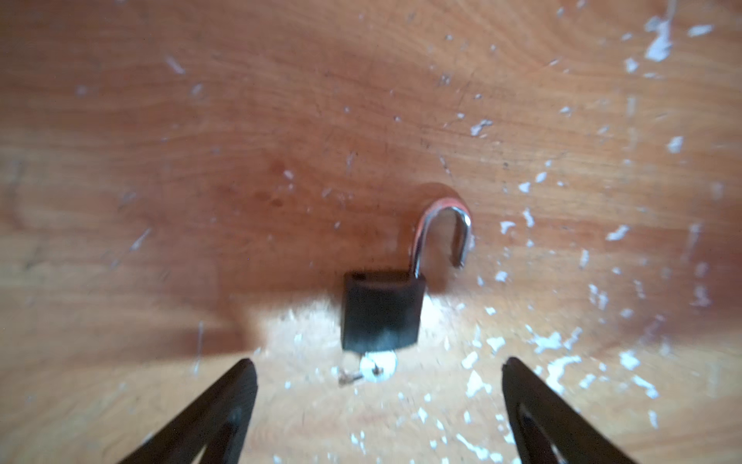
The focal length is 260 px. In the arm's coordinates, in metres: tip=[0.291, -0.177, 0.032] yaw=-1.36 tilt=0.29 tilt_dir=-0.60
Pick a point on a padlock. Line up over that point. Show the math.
Padlock: at (382, 295)
Where the gripper would land: (370, 355)
Gap right in the picture ≈ 0.005 m
Gap up in the picture ≈ 0.024 m
Picture right, in the arm's axes = (cos(yaw), sin(yaw)) = (cos(-1.36), sin(-1.36)) = (0.209, -0.978)
Picture up, in the arm's axes = (-sin(yaw), cos(yaw)) = (0.978, 0.209)
Move = gap right · picture right + gap up · picture up = 0.005 · (0.209, -0.978) + 0.024 · (0.978, 0.209) = (0.025, 0.000) m
Target = tip + move = (0.291, -0.177) + (0.025, 0.000) = (0.316, -0.177) m
Distance to move = √(0.025² + 0.000²) = 0.025 m
Already lined up (within 0.02 m)? 0.025 ≥ 0.02, so no
